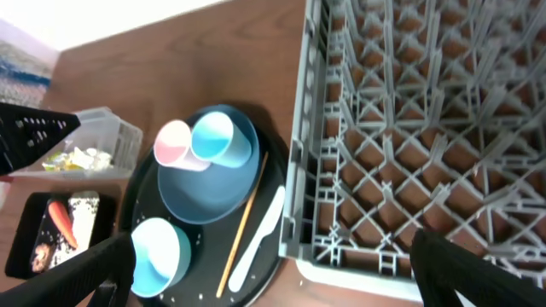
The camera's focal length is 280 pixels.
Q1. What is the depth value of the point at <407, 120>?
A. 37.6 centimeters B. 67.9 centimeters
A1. A

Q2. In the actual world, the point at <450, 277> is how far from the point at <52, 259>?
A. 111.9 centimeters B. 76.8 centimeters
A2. B

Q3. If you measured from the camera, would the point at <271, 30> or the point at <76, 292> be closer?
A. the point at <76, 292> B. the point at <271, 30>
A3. A

